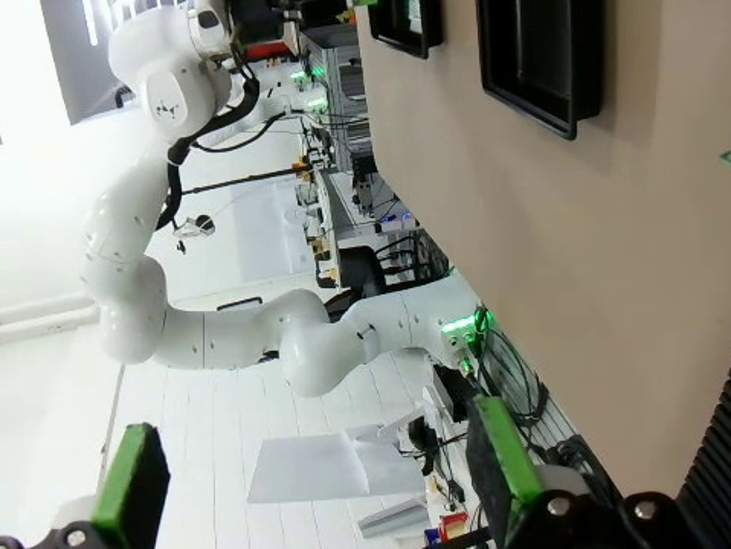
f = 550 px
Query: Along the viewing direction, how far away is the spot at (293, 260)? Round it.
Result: It's about 292 centimetres away.
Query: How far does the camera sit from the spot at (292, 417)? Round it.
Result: Estimated at 356 centimetres.
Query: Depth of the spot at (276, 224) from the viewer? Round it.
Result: That's 288 centimetres.
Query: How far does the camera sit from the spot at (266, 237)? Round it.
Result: It's roughly 289 centimetres from the lens.
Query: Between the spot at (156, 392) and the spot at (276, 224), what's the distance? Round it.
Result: Around 181 centimetres, point to point.
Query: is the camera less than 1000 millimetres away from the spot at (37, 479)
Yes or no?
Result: No.
